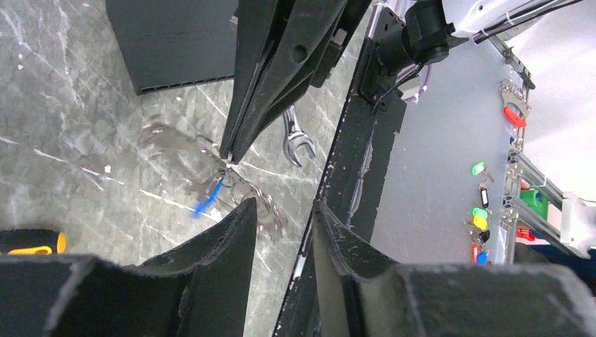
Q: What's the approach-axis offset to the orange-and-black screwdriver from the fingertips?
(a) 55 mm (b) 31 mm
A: b
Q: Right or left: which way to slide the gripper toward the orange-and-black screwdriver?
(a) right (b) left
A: b
